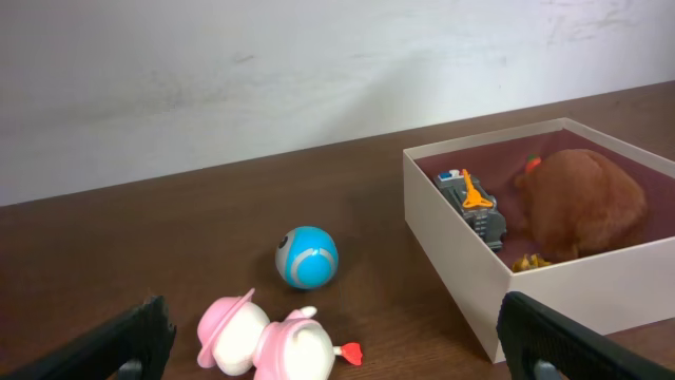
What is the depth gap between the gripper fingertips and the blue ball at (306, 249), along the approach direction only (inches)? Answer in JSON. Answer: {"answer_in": 7.0}
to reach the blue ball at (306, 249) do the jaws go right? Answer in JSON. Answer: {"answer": false}
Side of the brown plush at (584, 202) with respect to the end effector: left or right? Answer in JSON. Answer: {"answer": "right"}
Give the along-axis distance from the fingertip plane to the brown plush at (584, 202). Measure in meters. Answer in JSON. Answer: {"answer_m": 0.189}
